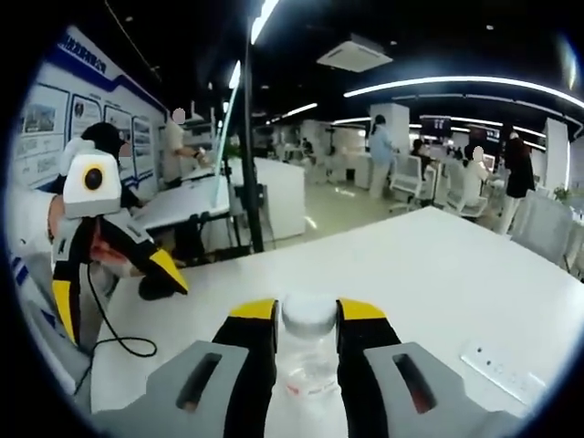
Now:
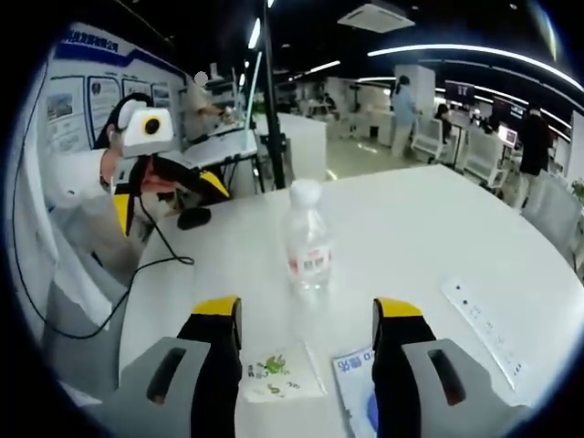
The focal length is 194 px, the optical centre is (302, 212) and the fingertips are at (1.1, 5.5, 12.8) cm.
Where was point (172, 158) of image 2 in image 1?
[120, 224]
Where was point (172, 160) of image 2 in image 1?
[119, 227]
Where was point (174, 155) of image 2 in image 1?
[123, 219]
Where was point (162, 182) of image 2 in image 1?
[113, 252]
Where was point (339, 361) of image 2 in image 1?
out of view
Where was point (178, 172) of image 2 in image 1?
[126, 246]
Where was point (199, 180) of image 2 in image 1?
[148, 260]
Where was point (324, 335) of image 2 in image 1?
out of view
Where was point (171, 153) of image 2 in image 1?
[119, 216]
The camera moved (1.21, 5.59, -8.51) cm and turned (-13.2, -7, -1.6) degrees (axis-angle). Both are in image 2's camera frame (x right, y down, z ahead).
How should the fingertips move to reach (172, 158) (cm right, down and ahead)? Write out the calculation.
Same point in image 1: (120, 224)
Lens distortion: too large to triangulate
Estimated depth ~ 21.8 cm
Right of the camera ~ -18.1 cm
Down from the camera ~ -7.6 cm
Offset = (right, down, depth) - fingertips = (-18.1, -7.6, 21.8) - (1.1, 5.5, 12.8) = (-19.2, -13.1, 9.0) cm
Would closing now pinch that exact spot? no
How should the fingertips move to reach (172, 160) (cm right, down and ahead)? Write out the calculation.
Same point in image 1: (119, 227)
Lens distortion: too large to triangulate
Estimated depth ~ 21.5 cm
Right of the camera ~ -18.0 cm
Down from the camera ~ -7.3 cm
Offset = (right, down, depth) - fingertips = (-18.0, -7.3, 21.5) - (1.1, 5.5, 12.8) = (-19.1, -12.8, 8.7) cm
Would closing now pinch that exact spot? no
